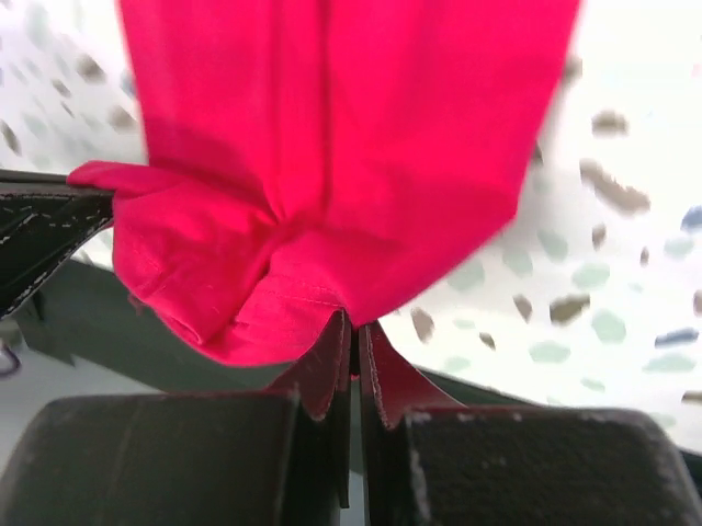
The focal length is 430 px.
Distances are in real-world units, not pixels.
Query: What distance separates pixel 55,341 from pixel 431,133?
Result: 16.1 in
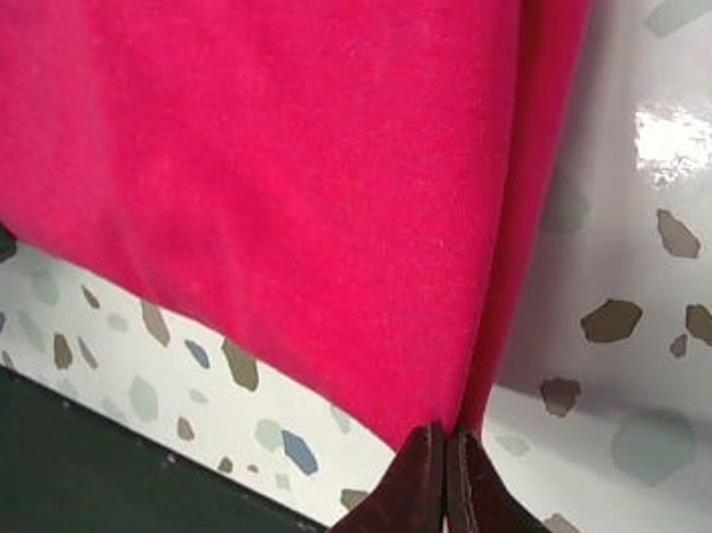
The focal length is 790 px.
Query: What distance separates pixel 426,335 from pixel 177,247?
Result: 3.3 in
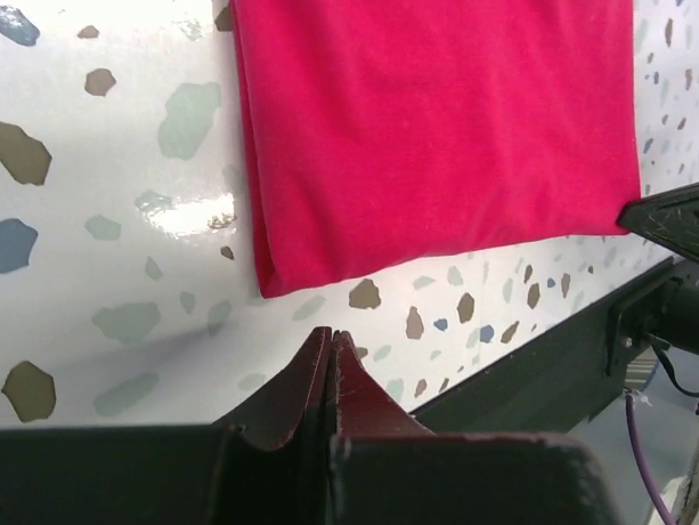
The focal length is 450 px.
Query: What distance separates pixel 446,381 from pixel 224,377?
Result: 5.6 in
